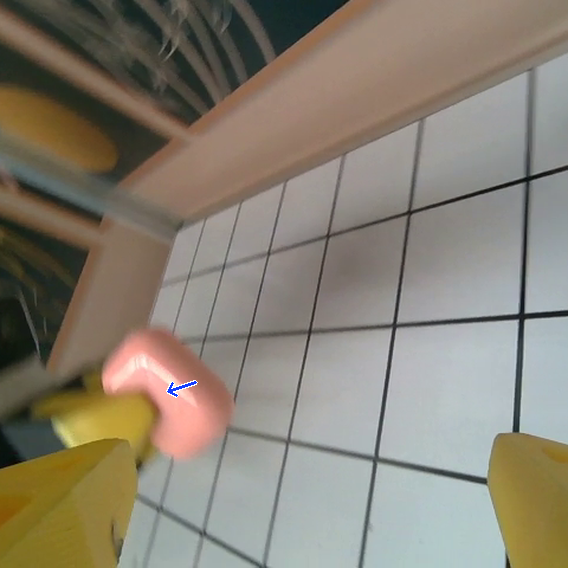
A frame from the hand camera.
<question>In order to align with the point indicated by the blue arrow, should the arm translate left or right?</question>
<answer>Horizontally, the point indicated by the blue arrow is offset from the gripper to the left.</answer>
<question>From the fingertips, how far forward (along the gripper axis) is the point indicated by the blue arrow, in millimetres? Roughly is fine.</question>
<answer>The axial distance from the jaws to the point indicated by the blue arrow is 89 mm.</answer>
